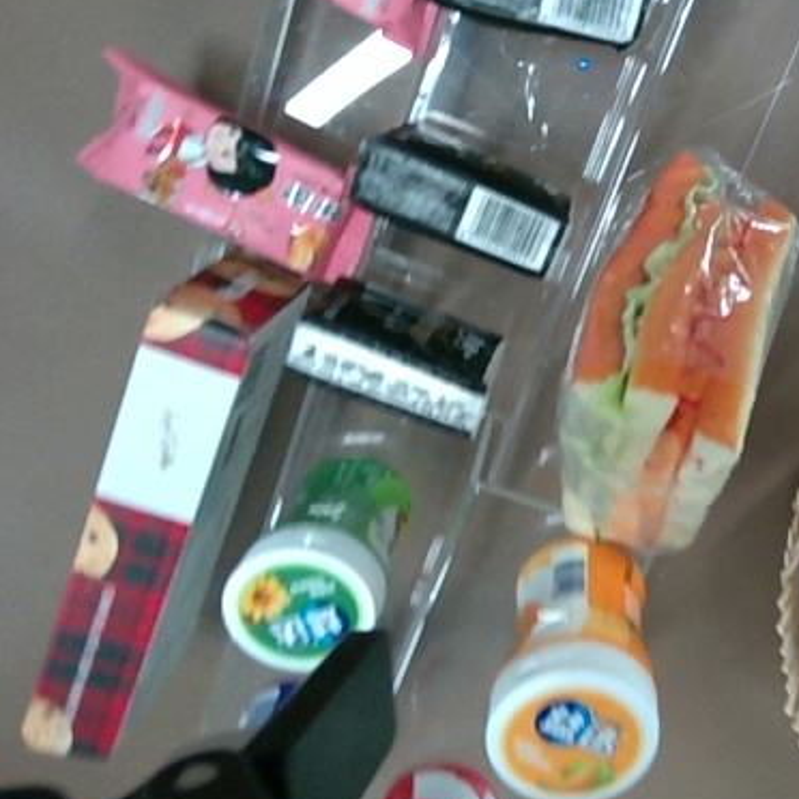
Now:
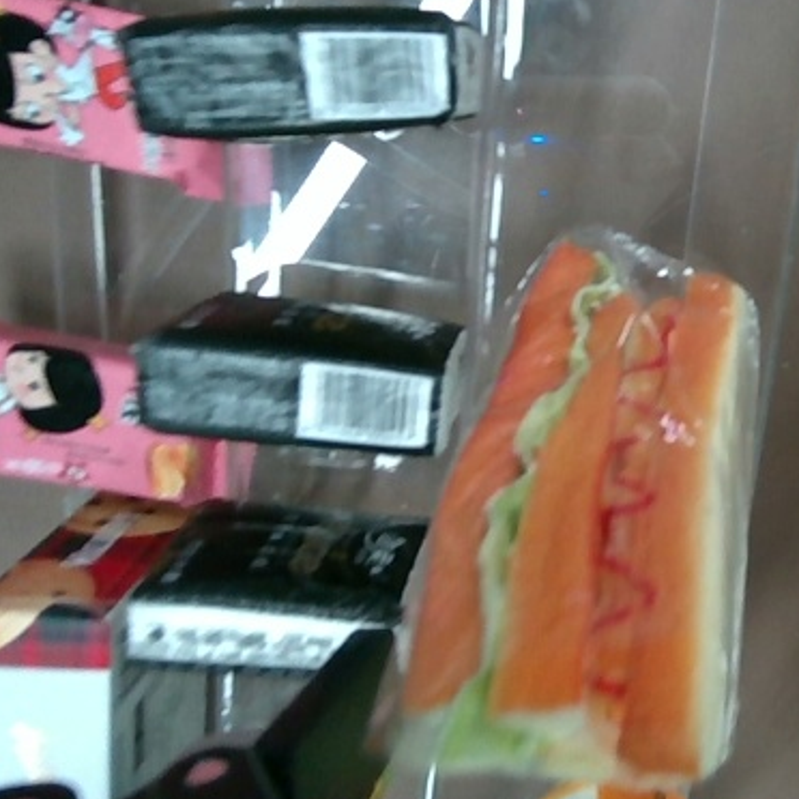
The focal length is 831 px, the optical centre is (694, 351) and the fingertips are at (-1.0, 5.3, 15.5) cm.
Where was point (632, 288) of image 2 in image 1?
[726, 196]
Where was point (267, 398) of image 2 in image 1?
[442, 204]
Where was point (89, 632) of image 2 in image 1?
[235, 346]
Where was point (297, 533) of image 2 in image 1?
[411, 315]
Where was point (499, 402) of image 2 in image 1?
[633, 240]
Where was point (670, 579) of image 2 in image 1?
[733, 358]
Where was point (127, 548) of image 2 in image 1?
[258, 298]
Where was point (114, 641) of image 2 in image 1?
[249, 359]
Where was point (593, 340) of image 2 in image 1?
[698, 220]
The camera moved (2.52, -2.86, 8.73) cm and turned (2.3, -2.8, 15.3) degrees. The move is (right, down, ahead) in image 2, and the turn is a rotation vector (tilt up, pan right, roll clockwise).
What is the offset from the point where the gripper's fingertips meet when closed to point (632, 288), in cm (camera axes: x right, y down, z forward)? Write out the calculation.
In image 1: (726, 196)
Lens distortion: small
Corrected for the turn = (726, 196) rotated by (-2.3, 2.8, -15.3) degrees = (728, 221)
Shift in x = 728 − 632 = 96 px
Pixels from centre = 728 − 694 = 34 px
Depth = (focal length × move right − pixels from centre × move ahead) / shift = (831 × 2.52 − 34 × 8.73) / 96 = (2094.12 − 296.82) / 96 = 1797.3 / 96 = 18.7 cm
Right of the camera = (x − centre x) × depth / focal length = (632 − 694) × 18.7 / 831 = -1.4 cm
Down from the camera = (y − centre y) × depth / focal length = (288 − 351) × 18.7 / 831 = -1.4 cm
From the fingertips = (right, down, depth) − fingertips = (-1.4, -1.4, 18.7) − (-1.0, 5.3, 15.5) = (-0.4, -6.7, 3.2) cm
Would closing now pinch that exact spot? no
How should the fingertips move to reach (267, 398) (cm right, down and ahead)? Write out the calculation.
In image 1: (442, 204)
Lens distortion: small
Corrected for the turn = (442, 204) rotated by (-2.3, 2.8, -15.3) degrees = (462, 304)
Shift in x = 462 − 267 = 195 px
Pixels from centre = 462 − 694 = -232 px
Depth = (focal length × move right − pixels from centre × move ahead) / shift = (831 × 2.52 − (-232) × 8.73) / 195 = (2094.12 − (-2025.36)) / 195 = 4119.48 / 195 = 21.1 cm
Right of the camera = (x − centre x) × depth / focal length = (267 − 694) × 21.1 / 831 = -10.8 cm
Down from the camera = (y − centre y) × depth / focal length = (398 − 351) × 21.1 / 831 = 1.2 cm
From the fingertips = (right, down, depth) − fingertips = (-10.8, 1.2, 21.1) − (-1.0, 5.3, 15.5) = (-9.8, -4.1, 5.6) cm
Would closing now pinch that exact spot? no
